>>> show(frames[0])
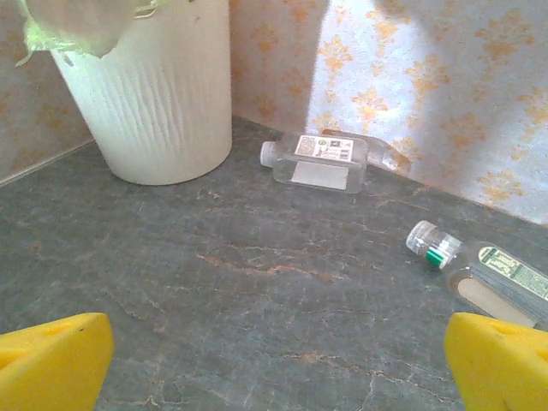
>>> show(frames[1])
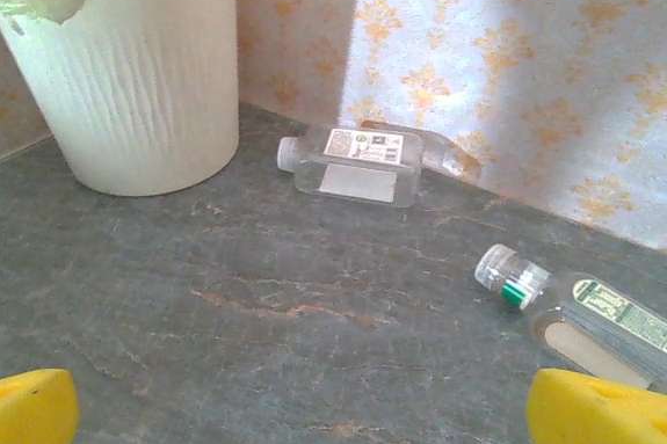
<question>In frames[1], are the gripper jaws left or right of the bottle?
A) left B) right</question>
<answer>A</answer>
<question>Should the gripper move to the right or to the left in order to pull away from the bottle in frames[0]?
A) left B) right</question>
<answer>A</answer>
